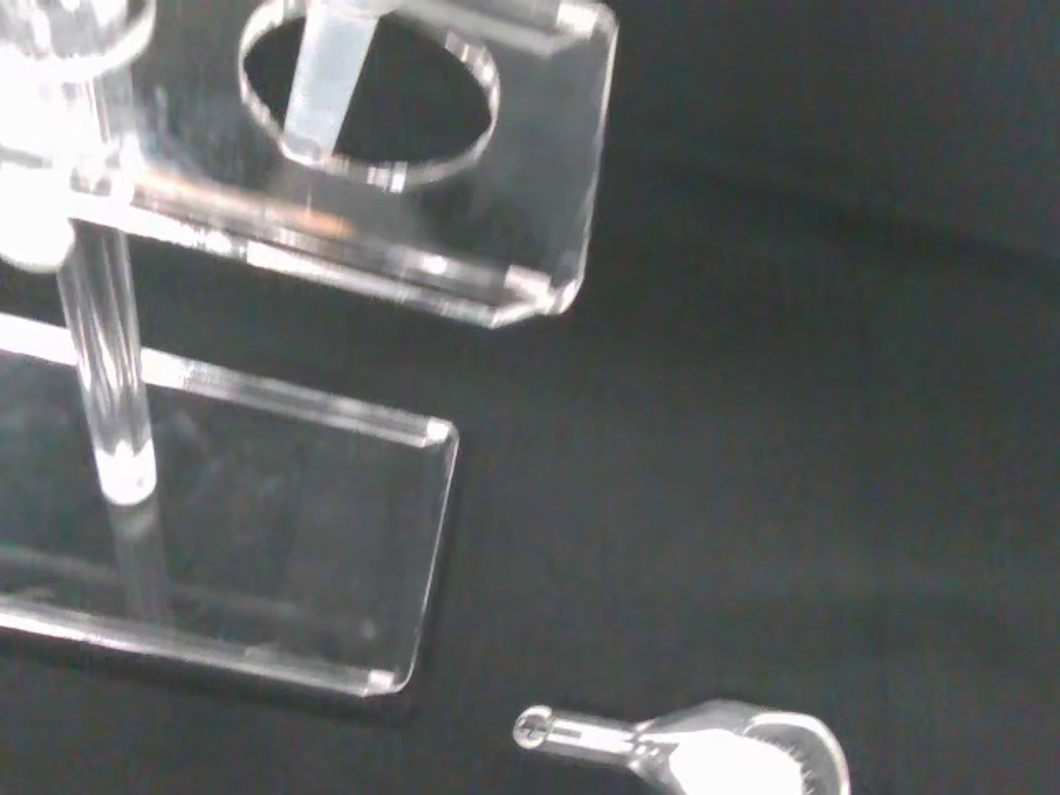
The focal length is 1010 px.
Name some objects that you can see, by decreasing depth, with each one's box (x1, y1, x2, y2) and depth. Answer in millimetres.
clear acrylic rack: [0, 0, 616, 697], 441 mm
clear glass tube: [58, 224, 157, 505], 234 mm

